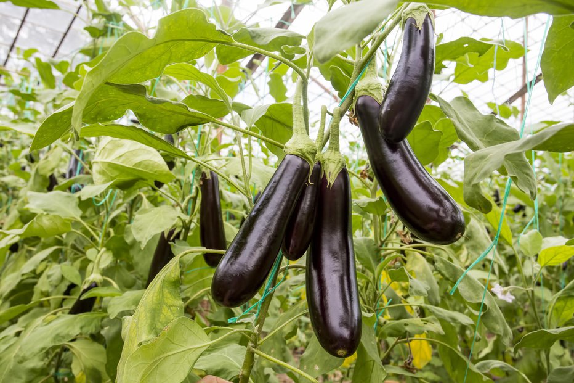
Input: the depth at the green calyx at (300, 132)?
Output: 0.601 metres
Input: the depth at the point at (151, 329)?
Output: 0.607 metres
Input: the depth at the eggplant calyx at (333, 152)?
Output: 0.594 metres
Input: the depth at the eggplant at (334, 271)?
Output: 0.529 metres
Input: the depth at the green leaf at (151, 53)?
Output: 0.565 metres
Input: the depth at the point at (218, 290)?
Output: 0.515 metres
